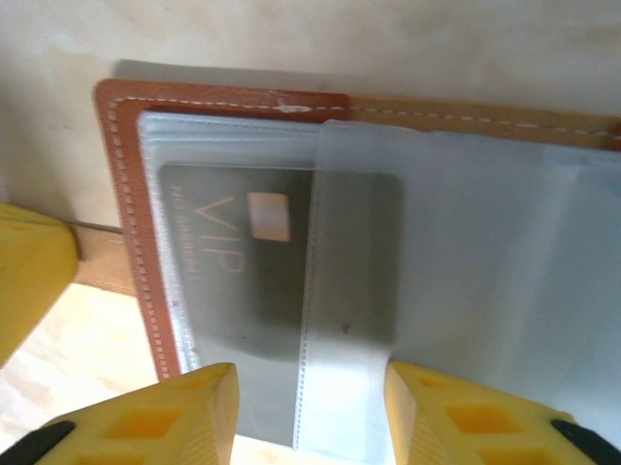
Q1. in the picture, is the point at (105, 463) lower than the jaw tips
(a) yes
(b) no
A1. a

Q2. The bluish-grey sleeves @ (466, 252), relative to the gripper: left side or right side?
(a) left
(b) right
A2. b

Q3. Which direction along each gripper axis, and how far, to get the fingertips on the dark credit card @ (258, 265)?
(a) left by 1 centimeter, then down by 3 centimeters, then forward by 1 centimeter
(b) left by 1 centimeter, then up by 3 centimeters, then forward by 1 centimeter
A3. b

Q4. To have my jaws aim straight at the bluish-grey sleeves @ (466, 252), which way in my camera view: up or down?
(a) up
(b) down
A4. a

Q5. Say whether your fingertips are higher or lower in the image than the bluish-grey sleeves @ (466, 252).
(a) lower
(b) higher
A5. a

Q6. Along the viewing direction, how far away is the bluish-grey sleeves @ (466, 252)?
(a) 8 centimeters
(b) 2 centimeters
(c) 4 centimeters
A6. a

